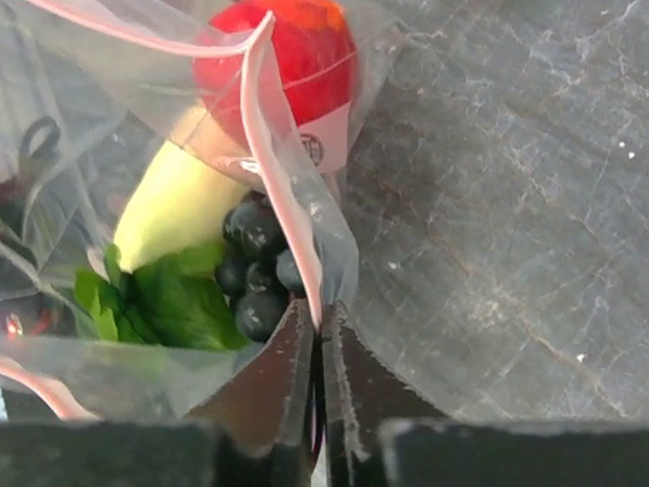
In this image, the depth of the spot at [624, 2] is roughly 32.4 centimeters.
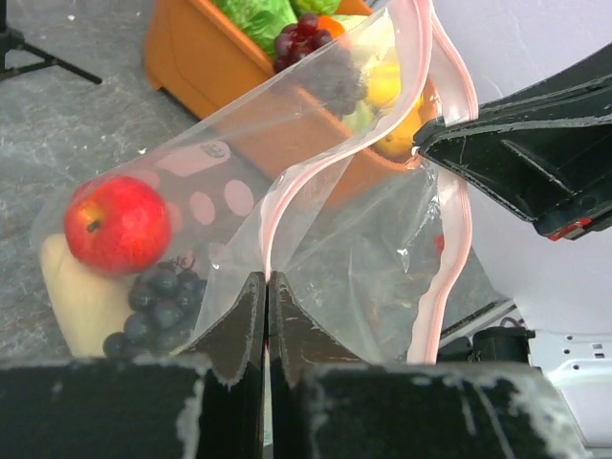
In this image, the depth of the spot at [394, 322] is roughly 20.1 centimeters.
